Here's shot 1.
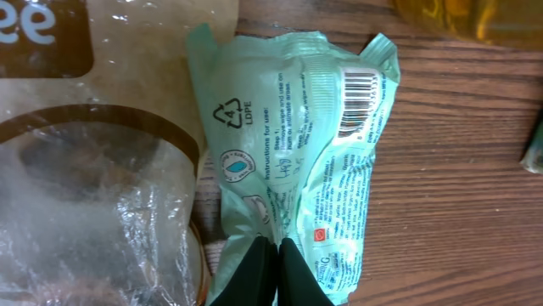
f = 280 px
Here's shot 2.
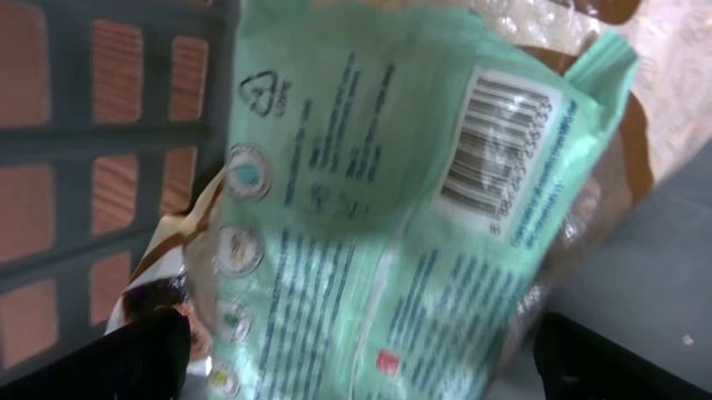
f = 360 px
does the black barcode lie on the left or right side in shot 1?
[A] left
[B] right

B

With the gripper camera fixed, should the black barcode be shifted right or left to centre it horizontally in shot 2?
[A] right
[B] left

B

